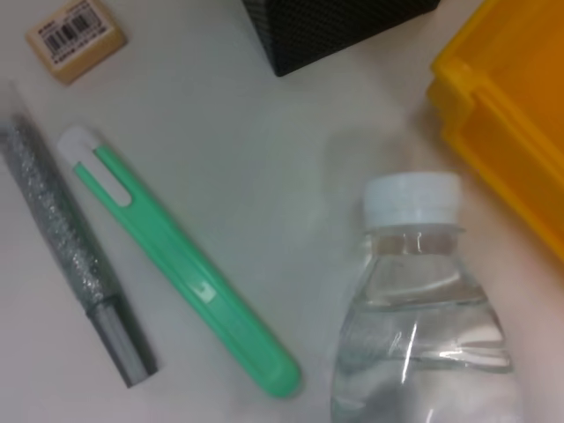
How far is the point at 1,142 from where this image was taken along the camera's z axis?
201 mm

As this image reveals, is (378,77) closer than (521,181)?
No

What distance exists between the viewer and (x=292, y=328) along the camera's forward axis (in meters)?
0.194

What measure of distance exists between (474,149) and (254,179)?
80mm

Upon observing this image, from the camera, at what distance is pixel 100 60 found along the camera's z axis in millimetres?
210

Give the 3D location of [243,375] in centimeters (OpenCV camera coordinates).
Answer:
(-1.6, 5.9, 19.3)

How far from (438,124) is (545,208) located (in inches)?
2.24

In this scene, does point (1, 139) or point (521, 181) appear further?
point (1, 139)

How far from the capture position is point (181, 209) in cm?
20.2

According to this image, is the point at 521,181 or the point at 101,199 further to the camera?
the point at 101,199

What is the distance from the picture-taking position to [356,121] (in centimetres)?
20.5

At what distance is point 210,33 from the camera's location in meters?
0.213

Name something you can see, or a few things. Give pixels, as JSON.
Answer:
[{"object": "bottle", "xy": [414, 308]}]

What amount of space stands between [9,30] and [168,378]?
0.150 meters

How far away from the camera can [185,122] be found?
0.681ft

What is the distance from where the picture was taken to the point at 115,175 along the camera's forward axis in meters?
0.197

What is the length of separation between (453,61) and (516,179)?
0.041 m

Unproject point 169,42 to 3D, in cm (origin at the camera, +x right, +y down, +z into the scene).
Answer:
(-4.7, -6.7, 21.3)
